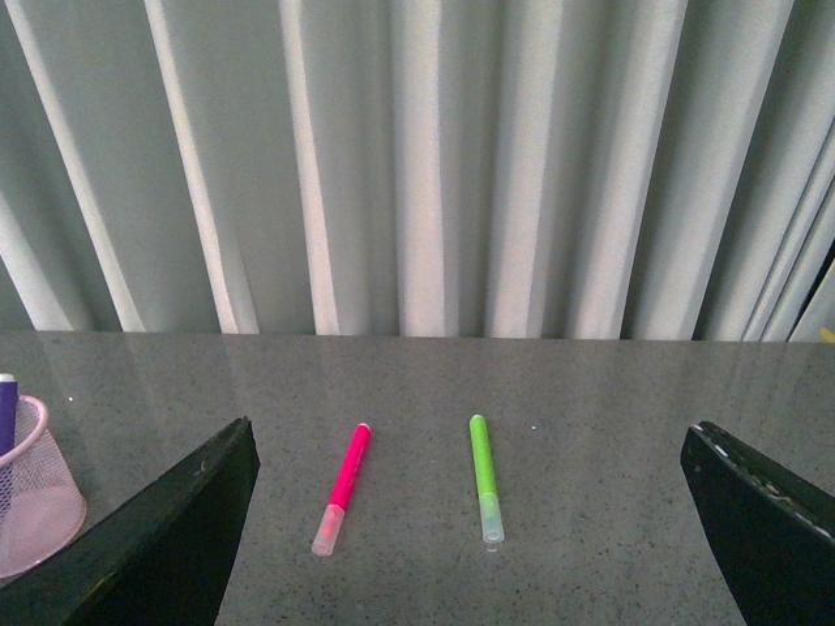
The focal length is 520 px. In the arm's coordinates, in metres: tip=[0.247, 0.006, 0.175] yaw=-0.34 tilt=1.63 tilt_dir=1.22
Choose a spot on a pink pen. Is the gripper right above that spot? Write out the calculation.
Pink pen: pixel (343, 488)
Where the gripper would land: below the picture
Error right in the picture ≈ -0.075 m
Error up in the picture ≈ 0.239 m
Picture right, in the arm's axes = (cos(yaw), sin(yaw)) = (cos(-0.34), sin(-0.34)) = (0.943, -0.333)
Picture up, in the arm's axes = (-sin(yaw), cos(yaw)) = (0.333, 0.943)
Move = error right × picture right + error up × picture up = -0.075 × (0.943, -0.333) + 0.239 × (0.333, 0.943) = (0.009, 0.250) m
New position = tip + move = (0.247, 0.006) + (0.009, 0.250) = (0.256, 0.256) m
Length of the move = √(0.009² + 0.250²) = 0.250 m
Lined up (within 0.02 m)? 0.250 ≥ 0.02, so no
